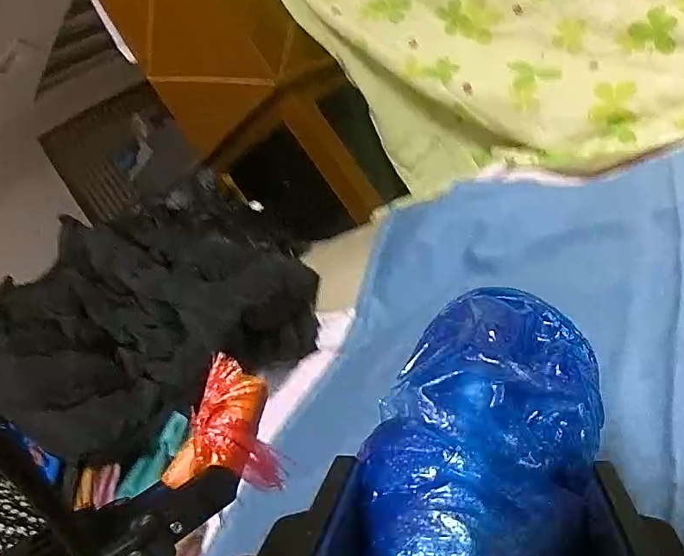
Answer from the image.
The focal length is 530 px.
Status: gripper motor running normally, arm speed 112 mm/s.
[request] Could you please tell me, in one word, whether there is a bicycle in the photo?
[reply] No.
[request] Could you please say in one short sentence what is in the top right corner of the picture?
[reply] It is a light green fabric with a clover-like leaf pattern.
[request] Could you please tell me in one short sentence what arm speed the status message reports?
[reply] The reported arm speed is 112 mm/s.
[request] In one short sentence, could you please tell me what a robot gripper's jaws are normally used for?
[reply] They are normally used for grasping and holding objects.
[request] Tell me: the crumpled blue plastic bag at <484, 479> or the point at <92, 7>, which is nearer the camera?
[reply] Should be the crumpled blue plastic bag at <484, 479>.
